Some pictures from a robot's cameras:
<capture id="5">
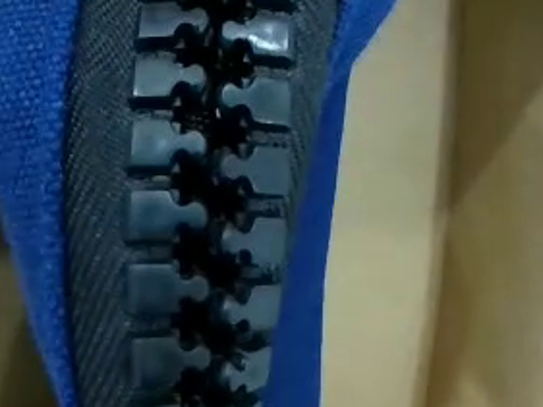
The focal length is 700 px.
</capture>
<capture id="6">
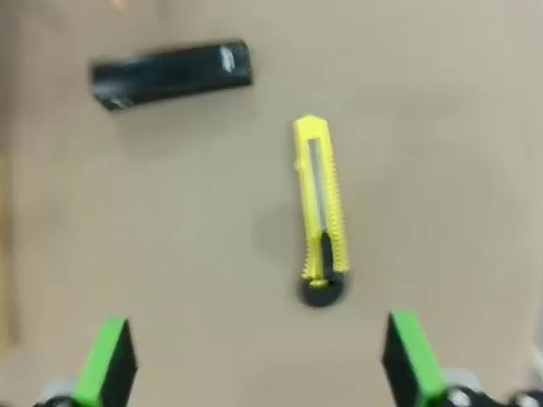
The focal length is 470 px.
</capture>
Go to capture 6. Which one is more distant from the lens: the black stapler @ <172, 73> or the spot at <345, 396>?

the spot at <345, 396>

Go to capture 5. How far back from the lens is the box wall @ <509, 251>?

24.6cm

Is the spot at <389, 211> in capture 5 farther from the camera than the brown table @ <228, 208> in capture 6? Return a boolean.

false

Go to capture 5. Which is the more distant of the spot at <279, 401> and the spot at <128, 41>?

the spot at <279, 401>

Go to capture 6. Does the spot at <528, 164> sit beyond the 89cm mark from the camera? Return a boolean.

false

